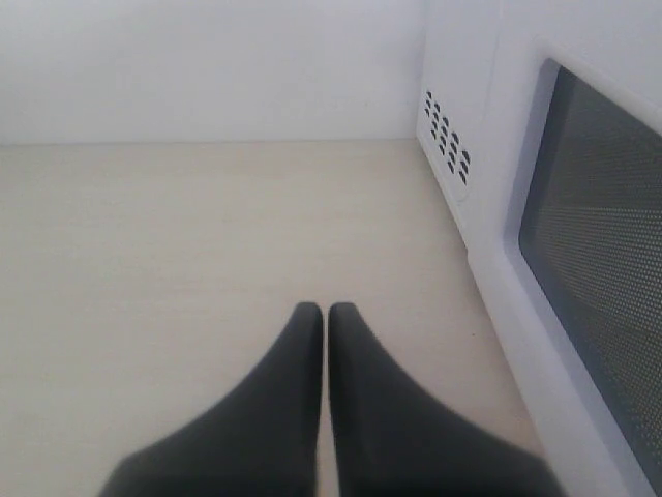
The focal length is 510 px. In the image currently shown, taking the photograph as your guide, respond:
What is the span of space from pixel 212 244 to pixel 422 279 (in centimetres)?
20.1

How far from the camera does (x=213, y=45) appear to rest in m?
0.606

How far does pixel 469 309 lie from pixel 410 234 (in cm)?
11.3

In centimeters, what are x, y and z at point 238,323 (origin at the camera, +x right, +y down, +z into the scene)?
(-7.1, 7.6, 39.8)

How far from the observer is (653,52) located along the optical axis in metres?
0.203

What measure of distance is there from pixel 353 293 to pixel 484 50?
221 millimetres

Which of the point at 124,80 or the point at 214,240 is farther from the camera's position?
the point at 124,80

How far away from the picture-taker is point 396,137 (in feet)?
2.276

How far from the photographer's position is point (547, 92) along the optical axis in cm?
30.8

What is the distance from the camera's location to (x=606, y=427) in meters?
0.256

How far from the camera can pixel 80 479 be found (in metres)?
0.293

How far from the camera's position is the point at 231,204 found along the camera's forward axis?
0.553m

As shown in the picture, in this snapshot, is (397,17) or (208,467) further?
(397,17)

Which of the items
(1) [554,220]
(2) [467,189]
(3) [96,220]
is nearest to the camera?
(1) [554,220]

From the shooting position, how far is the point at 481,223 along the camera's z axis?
41.3cm

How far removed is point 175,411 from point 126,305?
12.2cm

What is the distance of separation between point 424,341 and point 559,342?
106 millimetres

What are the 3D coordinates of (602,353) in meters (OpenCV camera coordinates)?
(0.137, 0.064, 0.258)

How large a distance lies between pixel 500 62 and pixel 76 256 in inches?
15.76

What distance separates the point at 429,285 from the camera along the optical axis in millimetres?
436

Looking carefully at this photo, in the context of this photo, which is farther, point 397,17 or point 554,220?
point 397,17

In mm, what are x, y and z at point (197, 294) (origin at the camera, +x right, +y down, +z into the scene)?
(-111, 58, 428)

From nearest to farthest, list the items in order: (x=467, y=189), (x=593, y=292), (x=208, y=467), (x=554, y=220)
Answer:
(x=208, y=467) → (x=593, y=292) → (x=554, y=220) → (x=467, y=189)
